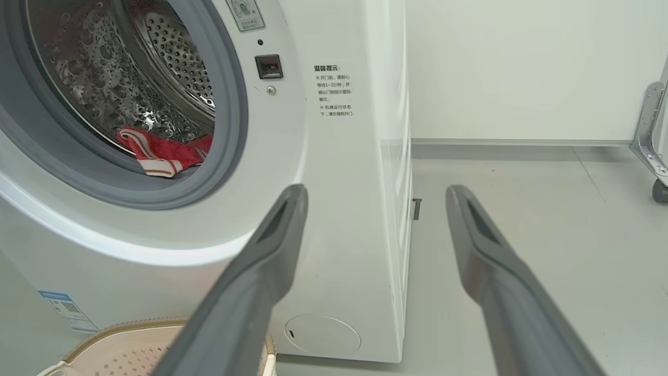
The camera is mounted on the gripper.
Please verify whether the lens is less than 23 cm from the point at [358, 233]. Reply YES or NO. NO
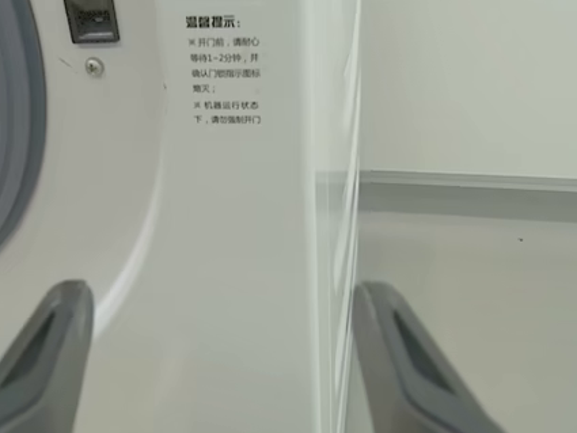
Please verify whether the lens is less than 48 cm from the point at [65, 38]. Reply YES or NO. YES
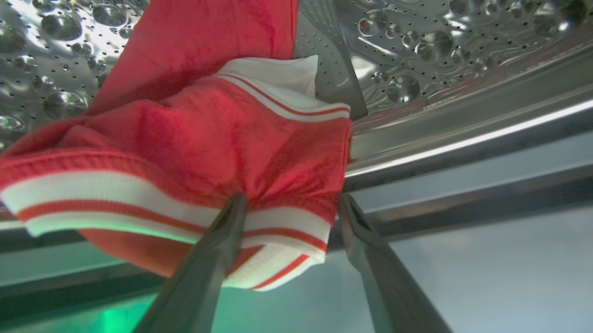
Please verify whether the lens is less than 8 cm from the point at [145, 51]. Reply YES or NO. NO
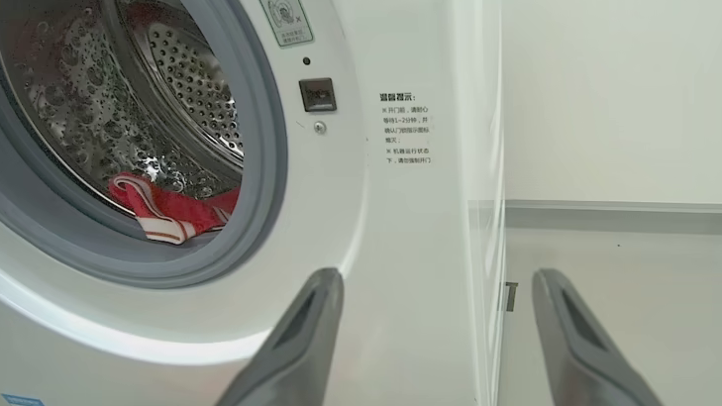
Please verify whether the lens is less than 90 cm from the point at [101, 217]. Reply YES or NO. YES
